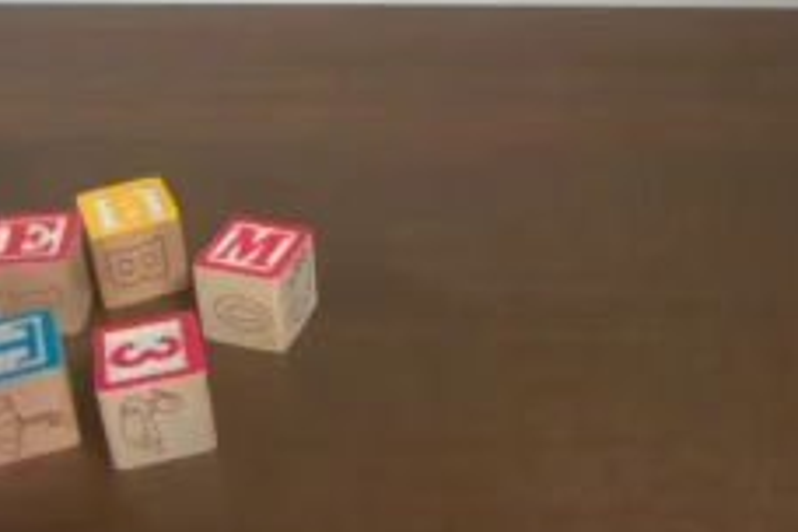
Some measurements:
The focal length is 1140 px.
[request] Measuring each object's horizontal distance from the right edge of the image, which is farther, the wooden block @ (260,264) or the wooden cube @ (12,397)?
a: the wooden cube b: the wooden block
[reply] a: the wooden cube
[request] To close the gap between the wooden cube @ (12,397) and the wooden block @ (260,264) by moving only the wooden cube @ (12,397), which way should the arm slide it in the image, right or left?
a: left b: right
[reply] b: right
